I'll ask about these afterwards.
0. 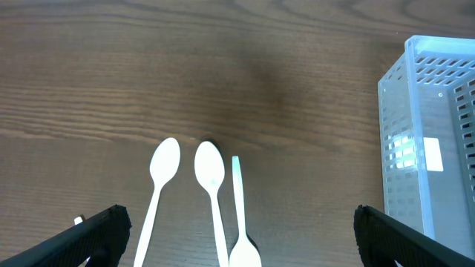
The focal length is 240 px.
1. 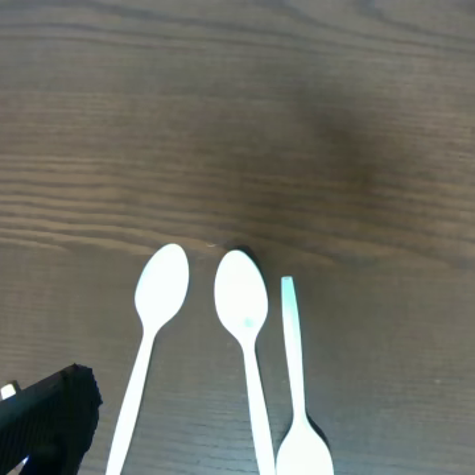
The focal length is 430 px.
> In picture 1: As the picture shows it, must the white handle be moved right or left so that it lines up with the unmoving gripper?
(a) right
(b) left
a
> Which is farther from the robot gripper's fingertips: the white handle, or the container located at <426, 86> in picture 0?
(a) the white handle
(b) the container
b
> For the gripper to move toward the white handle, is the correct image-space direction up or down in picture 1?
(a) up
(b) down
b
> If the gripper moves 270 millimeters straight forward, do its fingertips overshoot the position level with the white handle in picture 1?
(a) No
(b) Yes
b
